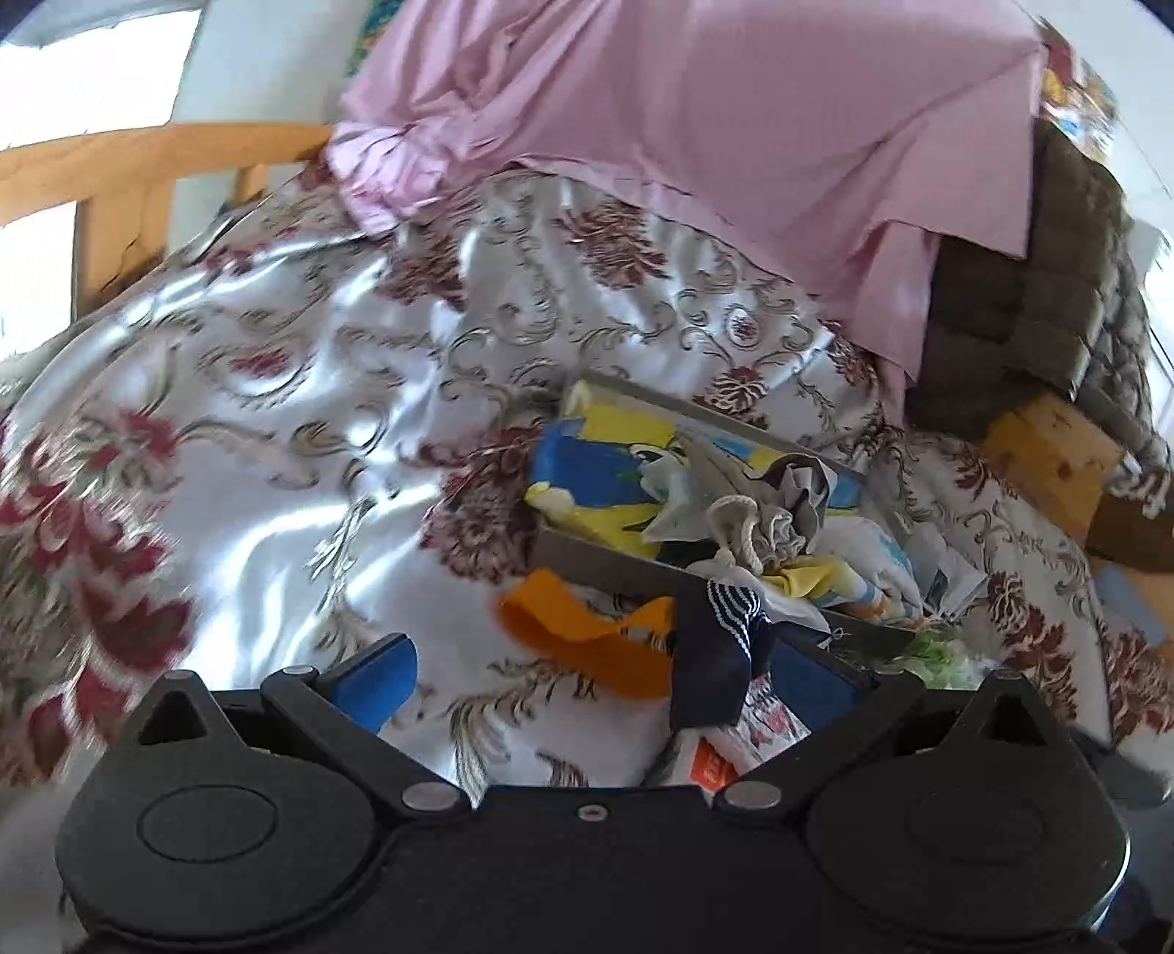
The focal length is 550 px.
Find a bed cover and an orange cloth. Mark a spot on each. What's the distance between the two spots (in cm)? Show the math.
Bed cover: at (271, 461), depth ≈ 22.1 cm
Orange cloth: at (540, 614), depth ≈ 27.5 cm
Difference in the image plane ≈ 14.3 cm
Depth difference = 27.5 - 22.1 = 5.4 cm
Distance = sqrt(difference in the image plane^2 + depth difference^2) = sqrt(14.3^2 + 5.4^2) = 15.3 cm
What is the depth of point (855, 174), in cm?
87.2
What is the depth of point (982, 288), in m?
0.686
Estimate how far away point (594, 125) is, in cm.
81.8
